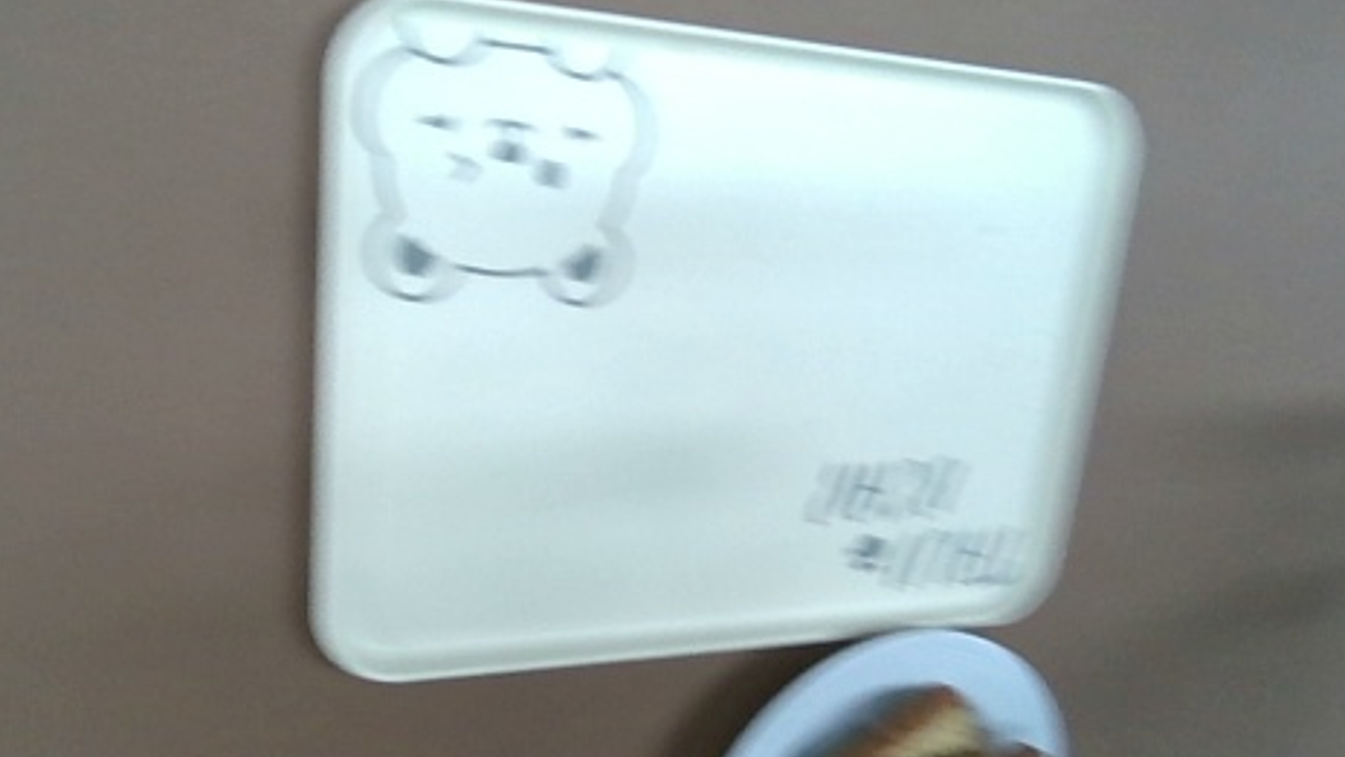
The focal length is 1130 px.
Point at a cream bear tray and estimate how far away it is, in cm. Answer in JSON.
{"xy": [711, 334], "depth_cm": 48.5}
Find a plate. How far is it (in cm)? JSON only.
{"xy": [847, 691], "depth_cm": 53.2}
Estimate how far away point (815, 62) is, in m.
0.469
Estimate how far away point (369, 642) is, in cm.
46.1
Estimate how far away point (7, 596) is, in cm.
40.7
